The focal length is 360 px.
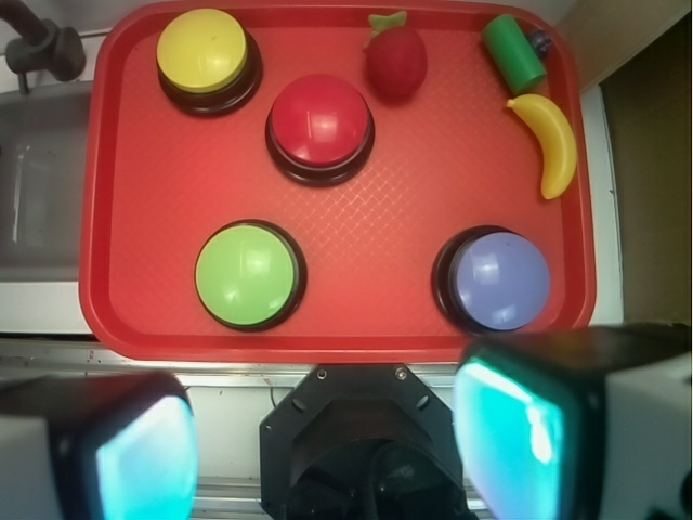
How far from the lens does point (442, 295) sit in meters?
0.272

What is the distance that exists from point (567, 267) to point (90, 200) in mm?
390

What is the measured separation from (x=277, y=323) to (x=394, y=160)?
6.32 inches

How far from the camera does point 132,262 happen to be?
281mm

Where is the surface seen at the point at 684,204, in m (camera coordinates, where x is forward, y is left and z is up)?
(0.237, -0.265, 0.045)

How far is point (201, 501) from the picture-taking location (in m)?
0.273

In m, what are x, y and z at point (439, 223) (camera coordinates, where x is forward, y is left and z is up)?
(0.291, -0.090, 0.034)

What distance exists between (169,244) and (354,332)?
6.43 inches

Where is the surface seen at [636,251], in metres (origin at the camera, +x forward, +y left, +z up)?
(0.284, -0.261, 0.011)

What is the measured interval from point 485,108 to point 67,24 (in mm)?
377

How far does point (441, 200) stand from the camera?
29.2 centimetres

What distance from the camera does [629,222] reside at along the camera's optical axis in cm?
29.0

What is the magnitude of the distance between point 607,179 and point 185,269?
37.3 centimetres

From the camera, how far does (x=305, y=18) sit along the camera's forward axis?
11.41 inches

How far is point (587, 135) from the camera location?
0.303 meters

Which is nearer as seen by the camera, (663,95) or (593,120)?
(663,95)

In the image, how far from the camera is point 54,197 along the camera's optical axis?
0.284 metres

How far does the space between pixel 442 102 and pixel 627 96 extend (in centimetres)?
16.3

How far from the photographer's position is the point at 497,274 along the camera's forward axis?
0.252 meters

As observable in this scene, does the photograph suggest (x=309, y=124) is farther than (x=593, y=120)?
No
